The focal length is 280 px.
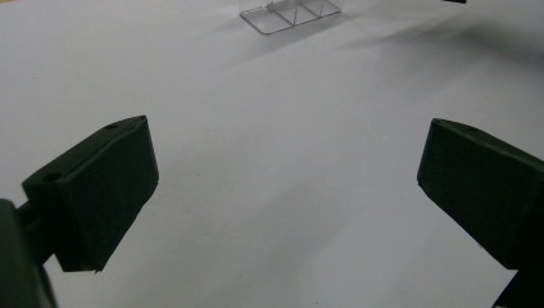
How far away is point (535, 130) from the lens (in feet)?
0.863

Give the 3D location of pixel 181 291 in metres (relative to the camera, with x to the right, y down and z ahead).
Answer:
(-0.051, 0.078, 0.156)

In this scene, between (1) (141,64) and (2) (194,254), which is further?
(1) (141,64)

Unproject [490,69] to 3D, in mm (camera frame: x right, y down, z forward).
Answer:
(251, -97, 317)

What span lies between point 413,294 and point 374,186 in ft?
0.244

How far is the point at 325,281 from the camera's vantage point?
0.546 feet

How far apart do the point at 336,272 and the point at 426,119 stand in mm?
172

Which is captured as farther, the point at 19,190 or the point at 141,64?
the point at 141,64

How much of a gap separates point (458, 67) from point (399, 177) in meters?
0.189

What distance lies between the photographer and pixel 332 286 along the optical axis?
165 millimetres

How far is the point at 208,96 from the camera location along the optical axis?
251mm

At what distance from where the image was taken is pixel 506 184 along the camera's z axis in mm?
65

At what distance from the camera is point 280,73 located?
27.9cm

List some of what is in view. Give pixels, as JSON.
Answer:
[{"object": "clear organiser", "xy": [289, 13]}]

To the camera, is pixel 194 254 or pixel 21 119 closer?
pixel 194 254

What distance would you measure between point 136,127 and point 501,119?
1.057ft

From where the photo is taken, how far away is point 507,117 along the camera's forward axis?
0.270 m

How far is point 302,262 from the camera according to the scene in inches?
6.77
